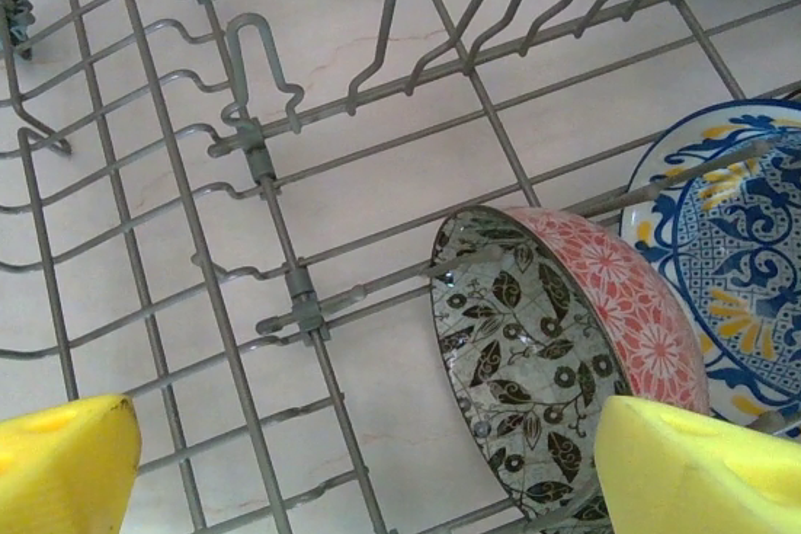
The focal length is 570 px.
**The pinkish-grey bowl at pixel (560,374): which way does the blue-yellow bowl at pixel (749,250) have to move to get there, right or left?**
Left

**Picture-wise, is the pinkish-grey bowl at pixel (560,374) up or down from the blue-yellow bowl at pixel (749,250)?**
Down

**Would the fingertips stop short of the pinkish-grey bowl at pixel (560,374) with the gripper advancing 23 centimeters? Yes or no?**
No

